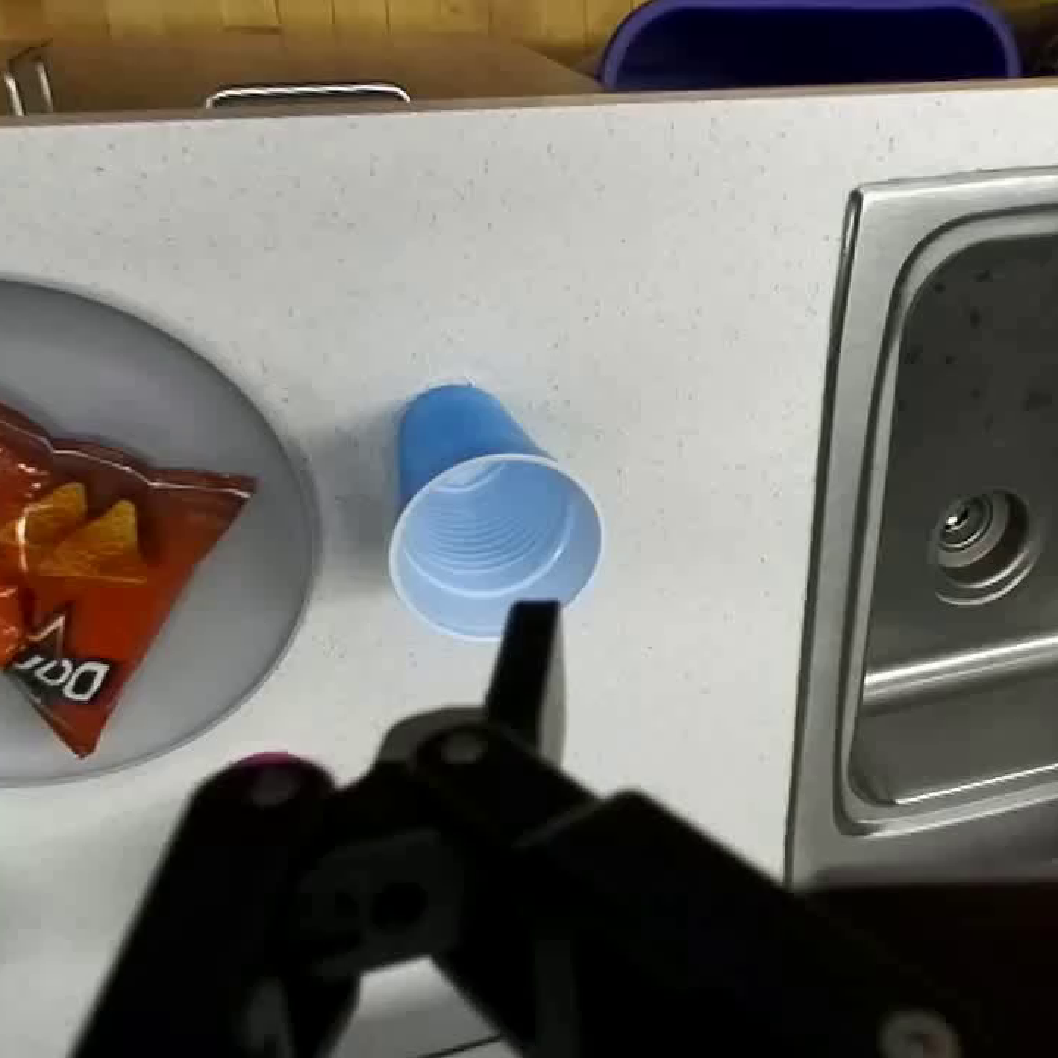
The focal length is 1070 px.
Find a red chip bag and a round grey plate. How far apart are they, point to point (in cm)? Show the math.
Red chip bag: at (83, 526), depth ≈ 45.7 cm
Round grey plate: at (43, 347), depth ≈ 46.6 cm
Difference in the image plane ≈ 8.1 cm
Depth difference = 46.6 - 45.7 = 0.9 cm
Total distance = √(difference in the image plane² + depth difference²) = √(8.1² + 0.9²) = 8.1 cm
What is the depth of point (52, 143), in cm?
43.4
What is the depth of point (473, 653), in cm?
61.2
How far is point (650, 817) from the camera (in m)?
0.096
